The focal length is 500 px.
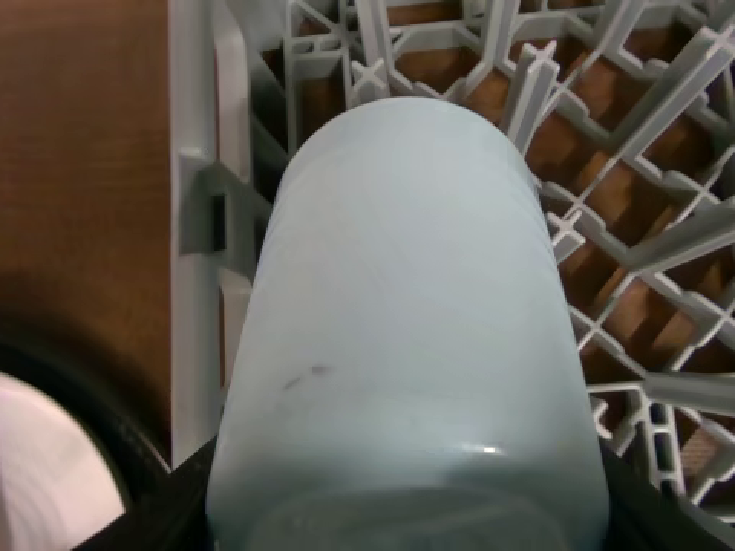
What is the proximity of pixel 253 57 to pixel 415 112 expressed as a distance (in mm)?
110

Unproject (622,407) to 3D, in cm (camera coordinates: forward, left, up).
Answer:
(20.5, -11.0, -5.7)

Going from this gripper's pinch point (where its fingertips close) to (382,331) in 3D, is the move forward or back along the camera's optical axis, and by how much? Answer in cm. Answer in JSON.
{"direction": "back", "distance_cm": 2.7}

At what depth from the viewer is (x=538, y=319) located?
0.246 ft

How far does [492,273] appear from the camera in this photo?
3.01 inches

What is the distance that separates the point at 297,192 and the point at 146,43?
9.38 inches

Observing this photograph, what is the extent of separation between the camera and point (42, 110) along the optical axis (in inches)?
11.09

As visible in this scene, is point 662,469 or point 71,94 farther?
point 71,94

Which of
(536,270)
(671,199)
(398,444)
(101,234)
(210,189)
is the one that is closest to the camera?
(398,444)

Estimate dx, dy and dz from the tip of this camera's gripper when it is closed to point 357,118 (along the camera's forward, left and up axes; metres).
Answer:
(0.015, 0.009, 0.069)

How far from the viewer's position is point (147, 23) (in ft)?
0.93

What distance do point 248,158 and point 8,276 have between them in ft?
0.57

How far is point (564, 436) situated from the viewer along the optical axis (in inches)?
2.55

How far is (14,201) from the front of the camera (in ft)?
0.90

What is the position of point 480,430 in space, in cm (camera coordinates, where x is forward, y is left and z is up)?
(5.9, -1.4, -1.9)

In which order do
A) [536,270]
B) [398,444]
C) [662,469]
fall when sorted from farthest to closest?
[662,469]
[536,270]
[398,444]

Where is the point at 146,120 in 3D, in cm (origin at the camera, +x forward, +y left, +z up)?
(27.3, 11.7, 8.3)

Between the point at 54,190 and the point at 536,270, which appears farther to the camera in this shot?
the point at 54,190

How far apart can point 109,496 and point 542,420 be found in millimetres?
59

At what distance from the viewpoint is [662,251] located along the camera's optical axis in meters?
0.19

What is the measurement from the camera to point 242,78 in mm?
177

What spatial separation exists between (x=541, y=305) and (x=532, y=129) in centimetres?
12.1

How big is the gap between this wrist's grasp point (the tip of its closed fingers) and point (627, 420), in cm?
14.9

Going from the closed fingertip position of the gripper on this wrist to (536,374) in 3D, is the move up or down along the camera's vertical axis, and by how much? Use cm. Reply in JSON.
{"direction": "up", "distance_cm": 2.1}

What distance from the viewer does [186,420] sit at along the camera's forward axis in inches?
5.39

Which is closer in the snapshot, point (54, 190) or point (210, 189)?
point (210, 189)

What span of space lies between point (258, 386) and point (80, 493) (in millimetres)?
217
